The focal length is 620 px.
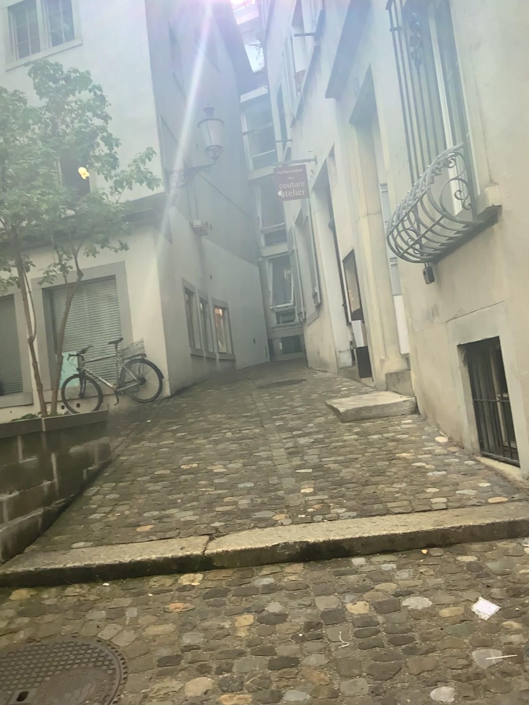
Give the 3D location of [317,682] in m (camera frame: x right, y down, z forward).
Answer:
(0.18, 1.11, 2.10)

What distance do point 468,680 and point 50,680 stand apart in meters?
1.47

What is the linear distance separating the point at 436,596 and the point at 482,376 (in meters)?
1.85

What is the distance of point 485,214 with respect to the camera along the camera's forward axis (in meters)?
3.30

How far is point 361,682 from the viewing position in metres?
2.08

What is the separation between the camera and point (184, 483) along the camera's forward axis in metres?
4.13

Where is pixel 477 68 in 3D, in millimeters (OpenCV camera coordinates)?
(1095, -1461, 3178)

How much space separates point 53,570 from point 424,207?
270cm

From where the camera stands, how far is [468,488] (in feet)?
11.2

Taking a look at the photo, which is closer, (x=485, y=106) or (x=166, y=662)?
(x=166, y=662)

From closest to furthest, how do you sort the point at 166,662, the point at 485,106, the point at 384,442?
the point at 166,662 → the point at 485,106 → the point at 384,442

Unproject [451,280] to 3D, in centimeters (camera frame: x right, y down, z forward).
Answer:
(124, -48, 414)

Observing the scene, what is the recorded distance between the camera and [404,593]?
2.57 m

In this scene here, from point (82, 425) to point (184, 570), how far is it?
1.78 meters

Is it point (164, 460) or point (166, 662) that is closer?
point (166, 662)

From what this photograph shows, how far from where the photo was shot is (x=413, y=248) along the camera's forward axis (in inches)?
162

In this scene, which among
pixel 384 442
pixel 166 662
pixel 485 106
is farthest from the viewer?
pixel 384 442

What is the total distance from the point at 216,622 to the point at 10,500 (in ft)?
4.56

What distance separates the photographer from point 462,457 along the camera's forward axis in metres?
4.07

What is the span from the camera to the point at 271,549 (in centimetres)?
304

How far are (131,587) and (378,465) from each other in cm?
183

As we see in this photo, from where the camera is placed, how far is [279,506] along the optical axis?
352 cm

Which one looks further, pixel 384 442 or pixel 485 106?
pixel 384 442
